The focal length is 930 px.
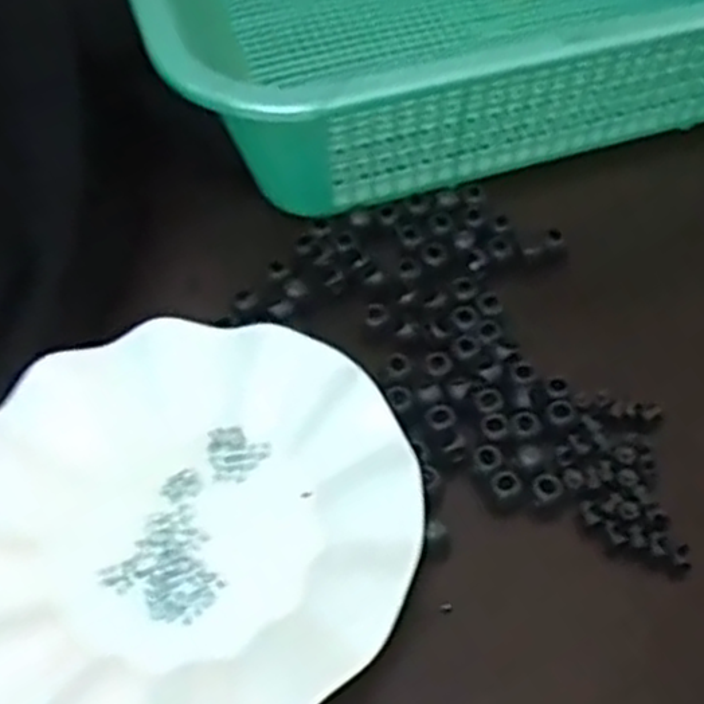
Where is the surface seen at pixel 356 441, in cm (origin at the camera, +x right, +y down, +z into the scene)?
(0.3, 3.9, 39.7)

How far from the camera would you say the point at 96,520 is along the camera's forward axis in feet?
1.28

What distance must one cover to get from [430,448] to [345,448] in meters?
0.04

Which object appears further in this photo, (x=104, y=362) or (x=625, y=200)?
(x=625, y=200)

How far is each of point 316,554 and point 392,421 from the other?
63 mm

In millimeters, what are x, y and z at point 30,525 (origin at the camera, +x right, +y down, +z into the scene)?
(-124, 70, 387)

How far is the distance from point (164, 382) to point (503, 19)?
31.5 cm

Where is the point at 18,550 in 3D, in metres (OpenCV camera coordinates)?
(-0.126, 0.078, 0.381)

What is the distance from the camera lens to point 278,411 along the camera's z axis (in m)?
0.41

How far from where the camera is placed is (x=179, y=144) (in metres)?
0.47

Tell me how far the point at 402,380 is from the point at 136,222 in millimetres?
145

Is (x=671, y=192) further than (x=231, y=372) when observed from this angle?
Yes

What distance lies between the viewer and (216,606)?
0.37 meters

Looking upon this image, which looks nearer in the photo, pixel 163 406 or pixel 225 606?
pixel 225 606

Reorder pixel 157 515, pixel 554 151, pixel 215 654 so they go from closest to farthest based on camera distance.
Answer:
pixel 215 654 → pixel 157 515 → pixel 554 151

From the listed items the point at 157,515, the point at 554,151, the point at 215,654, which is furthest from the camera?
the point at 554,151

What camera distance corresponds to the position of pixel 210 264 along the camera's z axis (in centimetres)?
46.3

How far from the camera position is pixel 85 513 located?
0.39m

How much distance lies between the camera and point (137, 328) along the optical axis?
0.43 m

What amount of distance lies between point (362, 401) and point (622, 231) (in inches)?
7.45

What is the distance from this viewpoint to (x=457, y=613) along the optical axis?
364 millimetres

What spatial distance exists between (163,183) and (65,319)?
8.4 cm

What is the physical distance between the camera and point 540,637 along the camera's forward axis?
35.6cm
